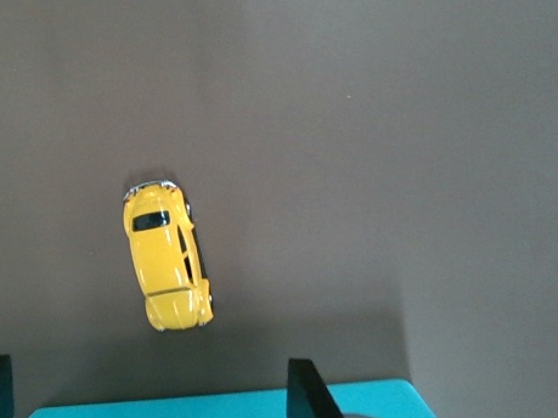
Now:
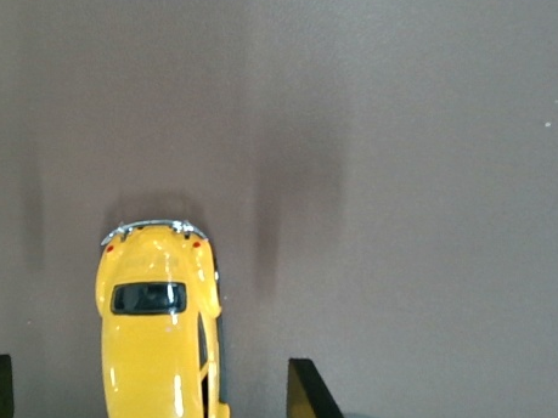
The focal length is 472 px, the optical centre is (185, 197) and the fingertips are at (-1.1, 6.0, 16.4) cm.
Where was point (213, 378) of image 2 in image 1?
[192, 260]
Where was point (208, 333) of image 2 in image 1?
[185, 235]
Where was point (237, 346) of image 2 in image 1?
[207, 246]
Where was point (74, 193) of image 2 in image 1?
[104, 175]
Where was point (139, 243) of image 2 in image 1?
[142, 195]
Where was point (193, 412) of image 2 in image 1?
[183, 277]
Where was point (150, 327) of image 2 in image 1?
[153, 235]
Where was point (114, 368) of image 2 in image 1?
[139, 260]
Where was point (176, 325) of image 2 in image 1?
[166, 232]
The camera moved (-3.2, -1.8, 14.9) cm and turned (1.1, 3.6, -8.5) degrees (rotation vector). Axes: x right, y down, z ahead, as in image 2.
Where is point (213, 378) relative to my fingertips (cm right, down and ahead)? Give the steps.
Same point in image 1: (192, 260)
Lens distortion: small
Without the rotation = (192, 260) rotated by (-1.1, -3.6, 8.5) degrees = (152, 267)
Shift in y = 267 - 378 = -111 px
Pixels from centre = 267 - 197 = 70 px
Depth = (focal length * move down - pixels from centre * move ahead) / shift = (472 * (-1.8) - 70 * 14.9) / (-111) = (-849.6 - 1043) / (-111) = -1892.6 / (-111) = 17.1 cm
Right of the camera = (x - centre x) * depth / focal length = (213 - 185) * 17.1 / 472 = 1.0 cm
Down from the camera = (y - centre y) * depth / focal length = (378 - 197) * 17.1 / 472 = 6.6 cm
From the fingertips = (right, down, depth) - fingertips = (1.0, 6.6, 17.1) - (-1.1, 6.0, 16.4) = (2.1, 0.6, 0.7) cm
Between the fingers? maybe
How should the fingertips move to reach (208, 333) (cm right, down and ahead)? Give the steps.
Same point in image 1: (185, 235)
Lens distortion: small
Without the rotation = (185, 235) rotated by (-1.1, -3.6, 8.5) degrees = (149, 242)
Shift in y = 242 - 333 = -91 px
Pixels from centre = 242 - 197 = 45 px
Depth = (focal length * move down - pixels from centre * move ahead) / shift = (472 * (-1.8) - 45 * 14.9) / (-91) = (-849.6 - 670.5) / (-91) = -1520.1 / (-91) = 16.7 cm
Right of the camera = (x - centre x) * depth / focal length = (208 - 185) * 16.7 / 472 = 0.8 cm
Down from the camera = (y - centre y) * depth / focal length = (333 - 197) * 16.7 / 472 = 4.8 cm
From the fingertips = (right, down, depth) - fingertips = (0.8, 4.8, 16.7) - (-1.1, 6.0, 16.4) = (1.9, -1.2, 0.3) cm
Between the fingers? maybe
